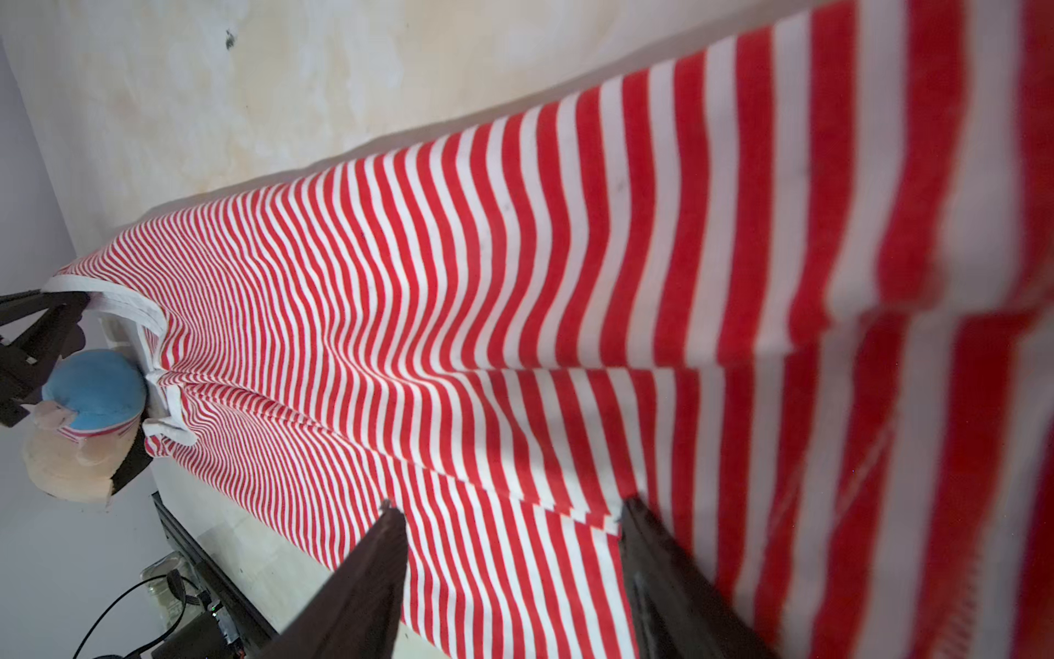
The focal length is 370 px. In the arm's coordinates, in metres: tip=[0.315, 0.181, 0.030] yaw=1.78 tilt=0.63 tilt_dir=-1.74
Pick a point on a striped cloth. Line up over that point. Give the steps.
Striped cloth: pixel (700, 286)
Where the gripper would land: (549, 493)
Offset right in the image ≈ 0.033 m
Offset up in the image ≈ 0.060 m
Image right, in the arm's axes = (cos(yaw), sin(yaw)) = (cos(1.78), sin(1.78)) = (-0.208, 0.978)
Image up, in the arm's axes = (-sin(yaw), cos(yaw)) = (-0.978, -0.208)
Move = offset right · image right + offset up · image up = 0.033 · (-0.208, 0.978) + 0.060 · (-0.978, -0.208) = (-0.066, 0.020) m
New position = tip + move = (0.315, 0.181) + (-0.066, 0.020) = (0.249, 0.201) m
Distance to move = √((-0.066)² + 0.020²) = 0.069 m
Already lined up (within 0.02 m)? 0.069 ≥ 0.02, so no
